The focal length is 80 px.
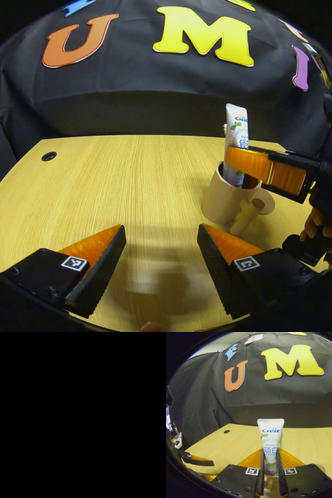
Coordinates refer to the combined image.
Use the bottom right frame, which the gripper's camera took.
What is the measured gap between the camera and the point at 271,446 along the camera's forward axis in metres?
0.11

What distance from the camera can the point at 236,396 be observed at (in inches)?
25.06

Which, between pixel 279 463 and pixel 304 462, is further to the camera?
pixel 304 462

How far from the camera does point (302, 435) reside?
1.003 ft

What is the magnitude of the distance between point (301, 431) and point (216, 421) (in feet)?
3.06

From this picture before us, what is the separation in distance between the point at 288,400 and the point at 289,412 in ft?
0.26

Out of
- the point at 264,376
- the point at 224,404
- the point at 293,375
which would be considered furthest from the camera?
the point at 224,404

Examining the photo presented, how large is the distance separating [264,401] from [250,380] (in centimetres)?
22.5

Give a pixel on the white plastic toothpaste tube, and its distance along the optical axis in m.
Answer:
(270, 442), 0.106 m

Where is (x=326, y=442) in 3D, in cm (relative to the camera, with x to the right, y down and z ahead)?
(33.4, 14.6, 17.2)

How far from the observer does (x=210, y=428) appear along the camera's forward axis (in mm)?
818

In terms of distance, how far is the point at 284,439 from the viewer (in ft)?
1.09

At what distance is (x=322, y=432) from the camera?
246 mm

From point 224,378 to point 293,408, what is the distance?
77.3cm

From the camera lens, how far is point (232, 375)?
63.3 cm

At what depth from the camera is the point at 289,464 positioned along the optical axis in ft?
0.21

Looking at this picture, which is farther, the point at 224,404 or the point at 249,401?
the point at 224,404

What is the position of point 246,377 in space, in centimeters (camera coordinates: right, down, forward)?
(-4.4, -34.0, 53.1)

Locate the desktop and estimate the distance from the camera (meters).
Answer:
[326,449], 0.140 meters
